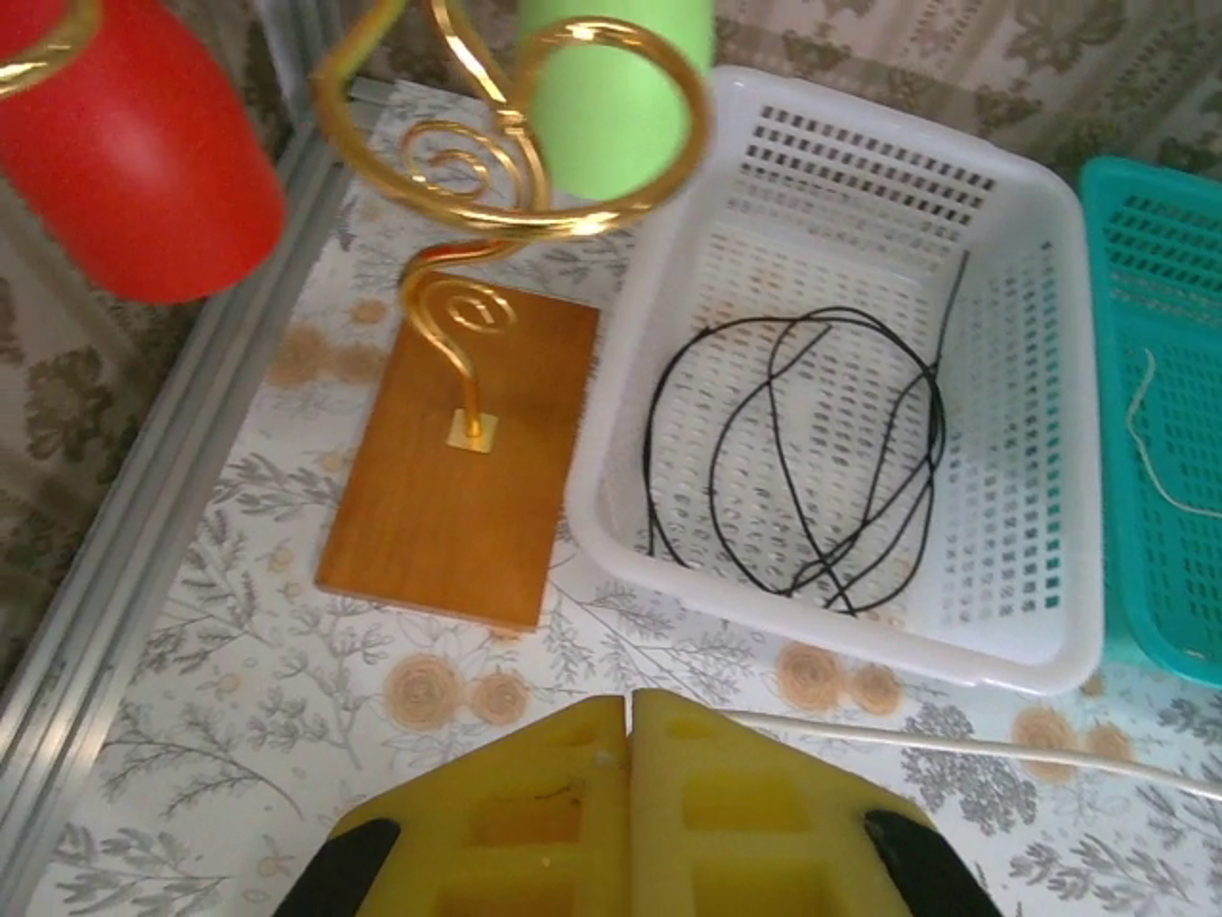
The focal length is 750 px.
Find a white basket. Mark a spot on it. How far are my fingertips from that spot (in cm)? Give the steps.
Where the fingertips would meet: pixel (631, 732), depth ≈ 9.4 cm
White basket: pixel (829, 199), depth ≈ 52.5 cm
Ahead = object depth - fingertip depth = 52.5 - 9.4 = 43.1 cm
Right of the fingertips ≈ 14.8 cm
Down from the fingertips ≈ -21.8 cm
Distance = √(ahead² + right² + down²) = √(43.1² + 14.8² + (-21.8)²) = 50.5 cm
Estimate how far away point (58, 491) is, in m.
0.41
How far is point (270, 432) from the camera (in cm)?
43.4
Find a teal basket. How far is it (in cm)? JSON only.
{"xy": [1152, 218], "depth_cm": 51.9}
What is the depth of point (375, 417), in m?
0.43
